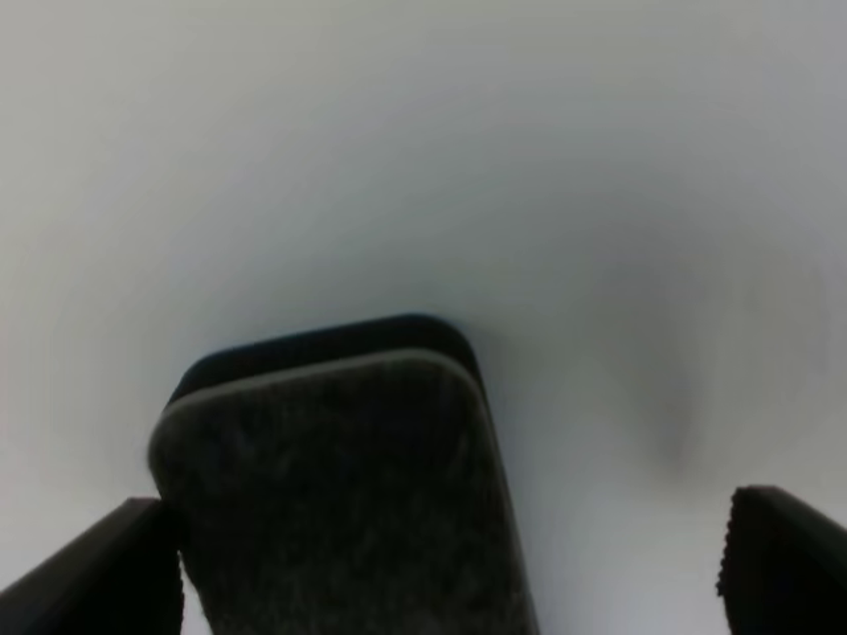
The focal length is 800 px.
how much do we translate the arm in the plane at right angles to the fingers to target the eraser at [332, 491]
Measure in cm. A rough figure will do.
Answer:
2 centimeters to the left, then 0 centimeters up
